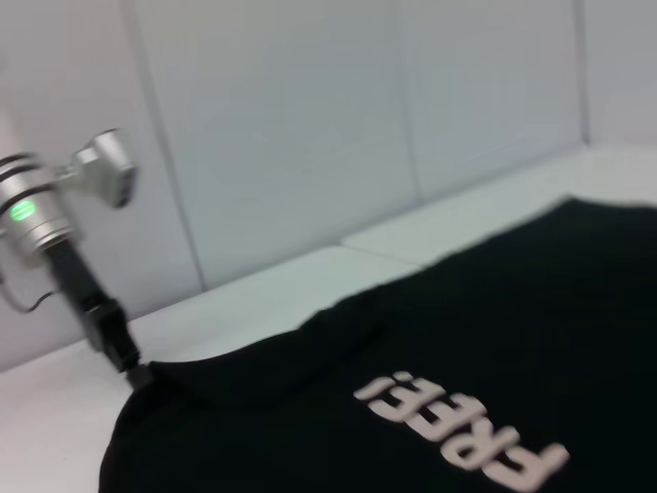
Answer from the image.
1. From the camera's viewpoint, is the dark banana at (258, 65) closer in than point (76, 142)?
dark banana not found
2. So how much further back is point (275, 28) than the shirt at (462, 340), then?
about 30.7 centimeters
3. Straight-line distance, point (611, 174) to point (110, 87)?
about 73.9 centimeters
